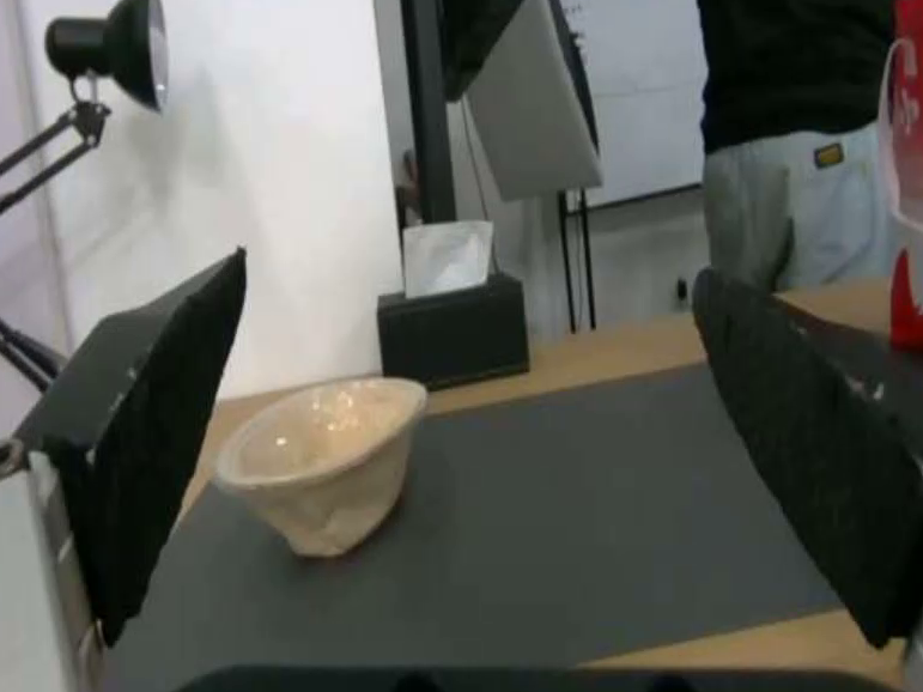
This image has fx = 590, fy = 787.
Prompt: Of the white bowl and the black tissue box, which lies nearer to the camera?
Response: The white bowl is in front.

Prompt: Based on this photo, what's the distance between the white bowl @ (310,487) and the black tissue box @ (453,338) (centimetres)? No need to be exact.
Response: The distance is about 39 cm.

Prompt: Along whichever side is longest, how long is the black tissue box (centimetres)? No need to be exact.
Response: Around 19 cm, longest side.

